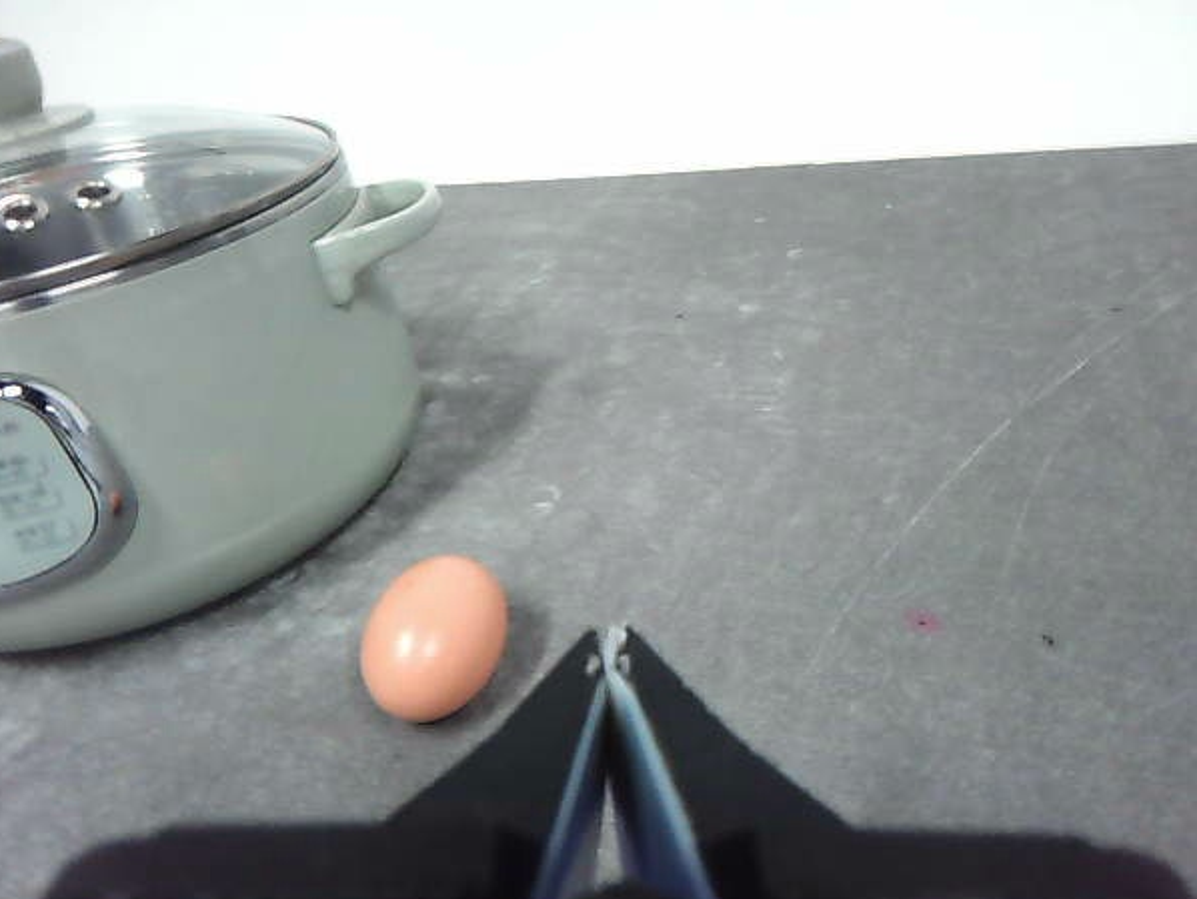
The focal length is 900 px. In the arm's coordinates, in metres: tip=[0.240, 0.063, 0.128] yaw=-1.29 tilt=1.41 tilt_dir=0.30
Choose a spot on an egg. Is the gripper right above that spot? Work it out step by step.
Egg: pixel (435, 635)
Where the gripper would land: below the image
Gap right in the image ≈ -0.061 m
Gap up in the image ≈ 0.111 m
Image right, in the arm's axes = (cos(yaw), sin(yaw)) = (cos(-1.29), sin(-1.29)) = (0.277, -0.961)
Image up, in the arm's axes = (-sin(yaw), cos(yaw)) = (0.961, 0.277)
Move = gap right × image right + gap up × image up = -0.061 × (0.277, -0.961) + 0.111 × (0.961, 0.277) = (0.090, 0.089) m
New position = tip + move = (0.240, 0.063) + (0.090, 0.089) = (0.330, 0.152) m
Distance to move = √(0.090² + 0.089²) = 0.127 m
Lined up (within 0.02 m)? 0.127 ≥ 0.02, so no
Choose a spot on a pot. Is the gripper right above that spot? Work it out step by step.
Pot: pixel (137, 401)
Where the gripper would land: below the image
Gap right in the image ≈ -0.151 m
Gap up in the image ≈ 0.155 m
Image right, in the arm's axes = (cos(yaw), sin(yaw)) = (cos(-1.29), sin(-1.29)) = (0.277, -0.961)
Image up, in the arm's axes = (-sin(yaw), cos(yaw)) = (0.961, 0.277)
Move = gap right × image right + gap up × image up = -0.151 × (0.277, -0.961) + 0.155 × (0.961, 0.277) = (0.107, 0.188) m
New position = tip + move = (0.240, 0.063) + (0.107, 0.188) = (0.347, 0.251) m
Distance to move = √(0.107² + 0.188²) = 0.216 m
Lined up (within 0.02 m)? 0.216 ≥ 0.02, so no
